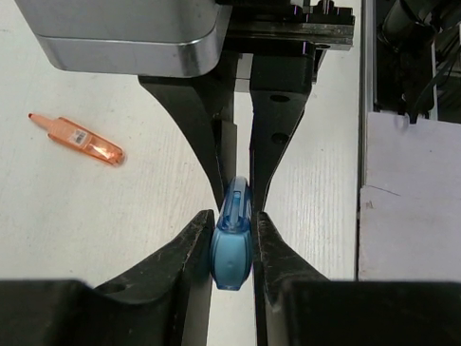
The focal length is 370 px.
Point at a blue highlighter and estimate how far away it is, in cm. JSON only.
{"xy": [231, 239], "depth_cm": 12.0}
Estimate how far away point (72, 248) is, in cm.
38.4
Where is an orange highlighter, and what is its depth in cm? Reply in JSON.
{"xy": [65, 132], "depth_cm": 40.1}
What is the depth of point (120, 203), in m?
0.399
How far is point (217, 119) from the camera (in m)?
0.167
